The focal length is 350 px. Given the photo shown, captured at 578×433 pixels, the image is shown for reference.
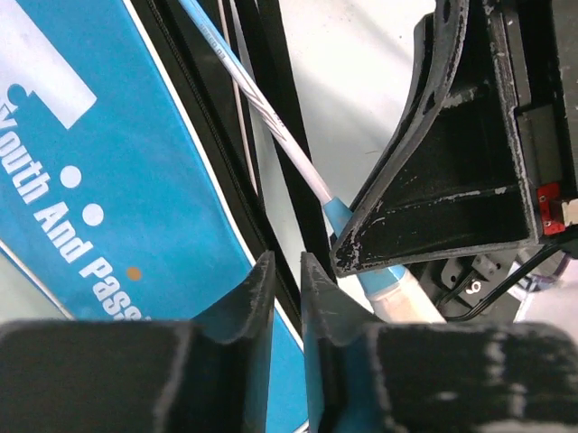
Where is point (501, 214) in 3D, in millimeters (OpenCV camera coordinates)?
(84, -1, 138)

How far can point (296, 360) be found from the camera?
195mm

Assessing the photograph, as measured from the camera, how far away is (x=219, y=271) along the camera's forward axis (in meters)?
0.187

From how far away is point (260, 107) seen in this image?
6.43 inches

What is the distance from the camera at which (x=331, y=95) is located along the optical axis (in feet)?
0.998

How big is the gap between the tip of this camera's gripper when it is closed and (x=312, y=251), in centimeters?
13.4

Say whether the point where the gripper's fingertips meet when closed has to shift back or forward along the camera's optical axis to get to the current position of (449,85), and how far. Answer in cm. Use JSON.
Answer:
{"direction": "back", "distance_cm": 2.3}

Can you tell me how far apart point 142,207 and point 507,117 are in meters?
0.169

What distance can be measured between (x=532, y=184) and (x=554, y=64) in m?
0.040

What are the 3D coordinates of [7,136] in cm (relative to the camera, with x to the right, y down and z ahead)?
(-14.8, -4.1, 18.1)

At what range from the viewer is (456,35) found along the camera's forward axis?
0.123 meters

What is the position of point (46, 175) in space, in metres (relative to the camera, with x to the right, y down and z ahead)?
(-0.128, -0.021, 0.181)

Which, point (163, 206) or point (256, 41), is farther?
point (256, 41)

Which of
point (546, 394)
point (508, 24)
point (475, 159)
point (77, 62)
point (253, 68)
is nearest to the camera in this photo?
point (546, 394)

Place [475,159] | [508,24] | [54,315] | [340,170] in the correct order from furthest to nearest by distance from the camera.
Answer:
[340,170], [54,315], [475,159], [508,24]

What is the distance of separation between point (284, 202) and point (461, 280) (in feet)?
0.608

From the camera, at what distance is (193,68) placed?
0.239 metres

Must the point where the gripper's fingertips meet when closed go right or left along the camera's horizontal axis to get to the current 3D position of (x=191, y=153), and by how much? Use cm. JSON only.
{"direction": "left", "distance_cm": 5.0}

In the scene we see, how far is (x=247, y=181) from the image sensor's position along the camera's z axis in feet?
0.794

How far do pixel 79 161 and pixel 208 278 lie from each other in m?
0.090

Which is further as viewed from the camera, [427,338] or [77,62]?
[77,62]

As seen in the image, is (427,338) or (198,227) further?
(198,227)

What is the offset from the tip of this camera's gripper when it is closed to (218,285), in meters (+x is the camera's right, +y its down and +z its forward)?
(-0.037, 0.019, 0.038)

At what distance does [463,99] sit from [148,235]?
0.520ft

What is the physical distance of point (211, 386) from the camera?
1.87 inches

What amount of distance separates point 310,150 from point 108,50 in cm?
16.2

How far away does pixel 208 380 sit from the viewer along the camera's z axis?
0.149 ft
